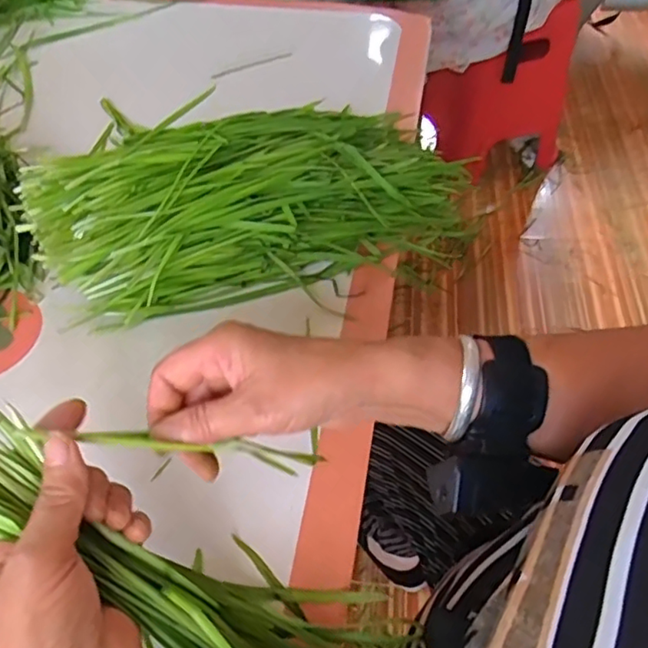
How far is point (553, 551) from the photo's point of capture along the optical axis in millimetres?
236

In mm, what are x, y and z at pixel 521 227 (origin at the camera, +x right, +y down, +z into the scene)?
(536, -261, 1616)

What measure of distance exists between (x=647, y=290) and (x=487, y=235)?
16.32 inches

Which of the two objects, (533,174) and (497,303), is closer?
(497,303)

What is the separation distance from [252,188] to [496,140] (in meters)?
1.433

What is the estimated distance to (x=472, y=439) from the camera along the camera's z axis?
33.0 centimetres

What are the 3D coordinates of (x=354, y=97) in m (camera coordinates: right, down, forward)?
(0.046, -0.346, 0.913)

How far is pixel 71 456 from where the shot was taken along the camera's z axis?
0.896 ft

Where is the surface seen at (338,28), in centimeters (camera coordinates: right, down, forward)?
(2.0, -41.2, 83.2)

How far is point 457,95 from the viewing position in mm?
1563

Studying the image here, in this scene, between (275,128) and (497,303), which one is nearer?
(275,128)

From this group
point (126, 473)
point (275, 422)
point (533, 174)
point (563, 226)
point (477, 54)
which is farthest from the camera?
point (533, 174)

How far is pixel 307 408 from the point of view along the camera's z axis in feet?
0.994

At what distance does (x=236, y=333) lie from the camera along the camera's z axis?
0.319 metres

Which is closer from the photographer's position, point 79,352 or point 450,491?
point 450,491

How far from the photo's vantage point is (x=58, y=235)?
400 mm

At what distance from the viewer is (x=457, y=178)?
0.587 metres

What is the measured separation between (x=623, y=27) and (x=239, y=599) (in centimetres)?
256.9

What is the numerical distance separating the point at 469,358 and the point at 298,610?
0.166 m

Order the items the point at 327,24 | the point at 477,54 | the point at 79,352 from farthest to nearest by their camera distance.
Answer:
the point at 477,54, the point at 327,24, the point at 79,352

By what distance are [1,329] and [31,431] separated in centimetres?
21.7

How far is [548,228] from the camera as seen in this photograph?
5.199ft

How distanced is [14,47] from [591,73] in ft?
6.203
